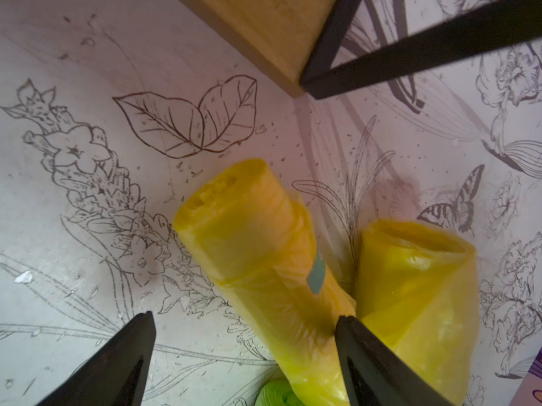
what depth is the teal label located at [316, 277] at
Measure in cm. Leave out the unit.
9.4
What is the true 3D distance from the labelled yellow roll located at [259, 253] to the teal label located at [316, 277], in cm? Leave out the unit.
2.8
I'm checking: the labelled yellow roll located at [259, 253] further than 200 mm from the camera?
No.
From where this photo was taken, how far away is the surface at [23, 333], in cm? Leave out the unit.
8.7
